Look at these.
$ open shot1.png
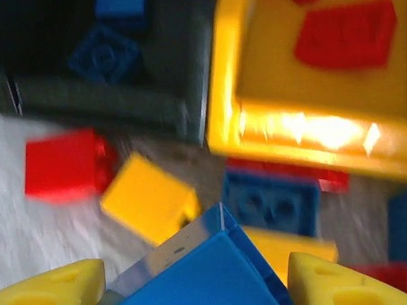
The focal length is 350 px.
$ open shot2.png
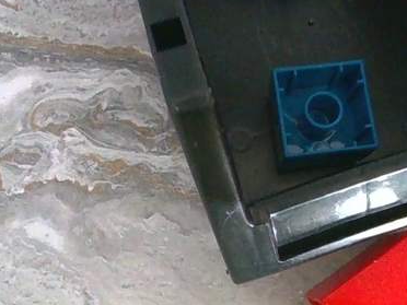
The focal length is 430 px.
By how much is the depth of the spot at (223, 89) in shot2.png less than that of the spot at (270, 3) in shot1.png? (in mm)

59 millimetres

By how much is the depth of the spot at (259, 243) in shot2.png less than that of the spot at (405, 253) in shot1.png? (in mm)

56 millimetres

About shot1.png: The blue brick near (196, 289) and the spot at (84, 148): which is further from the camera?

the spot at (84, 148)

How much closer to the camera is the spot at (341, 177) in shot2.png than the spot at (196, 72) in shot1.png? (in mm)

38 millimetres

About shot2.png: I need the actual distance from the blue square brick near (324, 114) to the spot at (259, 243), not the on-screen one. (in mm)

62 millimetres

